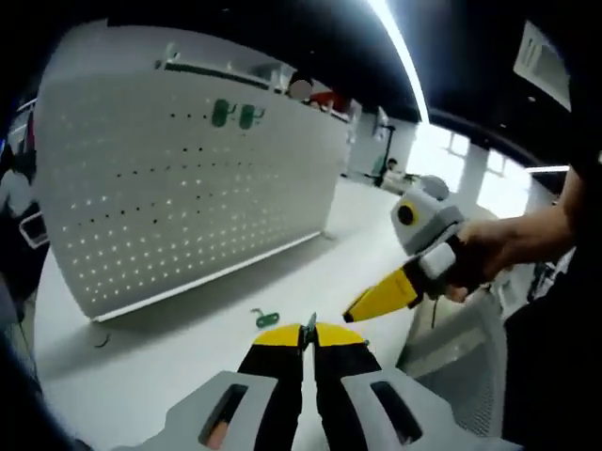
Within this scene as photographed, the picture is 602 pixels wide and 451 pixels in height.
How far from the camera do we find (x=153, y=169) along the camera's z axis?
0.683 feet

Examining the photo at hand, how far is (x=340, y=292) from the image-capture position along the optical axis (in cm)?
42.3

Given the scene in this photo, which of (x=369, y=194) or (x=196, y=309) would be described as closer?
(x=196, y=309)

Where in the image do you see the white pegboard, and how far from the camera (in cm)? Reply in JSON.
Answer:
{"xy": [179, 207], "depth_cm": 26.5}

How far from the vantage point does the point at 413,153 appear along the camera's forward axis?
425.5 centimetres

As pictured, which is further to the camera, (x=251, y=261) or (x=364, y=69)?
(x=364, y=69)

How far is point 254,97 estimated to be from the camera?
11.00 inches

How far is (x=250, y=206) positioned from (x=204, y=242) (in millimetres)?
118

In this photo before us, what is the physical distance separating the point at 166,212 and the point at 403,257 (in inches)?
26.76

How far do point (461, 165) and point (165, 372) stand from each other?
18.115ft

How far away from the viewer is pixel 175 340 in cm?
22.7

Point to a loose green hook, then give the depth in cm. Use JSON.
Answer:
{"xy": [266, 318], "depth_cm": 30.3}

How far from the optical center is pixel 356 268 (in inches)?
20.62

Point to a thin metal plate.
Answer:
(308,325)

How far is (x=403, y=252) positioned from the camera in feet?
2.197

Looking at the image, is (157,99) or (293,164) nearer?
(157,99)

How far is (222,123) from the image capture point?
0.262 metres

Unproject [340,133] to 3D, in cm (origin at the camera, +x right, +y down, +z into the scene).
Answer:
(10.9, -28.4, 53.5)

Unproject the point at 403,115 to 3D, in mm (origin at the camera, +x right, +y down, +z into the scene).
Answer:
(2633, -3066, 4208)

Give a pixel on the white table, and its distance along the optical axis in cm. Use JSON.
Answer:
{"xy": [188, 366], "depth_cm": 19.8}

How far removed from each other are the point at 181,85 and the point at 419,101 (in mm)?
4432
